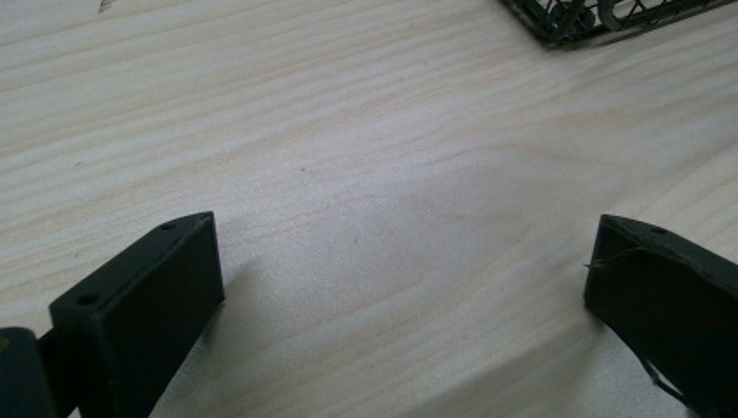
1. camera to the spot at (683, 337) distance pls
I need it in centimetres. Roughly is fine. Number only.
6
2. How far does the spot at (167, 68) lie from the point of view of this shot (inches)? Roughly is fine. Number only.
5
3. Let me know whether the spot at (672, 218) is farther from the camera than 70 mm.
yes
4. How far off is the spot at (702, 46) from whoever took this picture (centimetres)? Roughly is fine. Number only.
13
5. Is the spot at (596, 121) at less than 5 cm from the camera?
no
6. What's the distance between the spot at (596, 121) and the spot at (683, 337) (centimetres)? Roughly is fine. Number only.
8
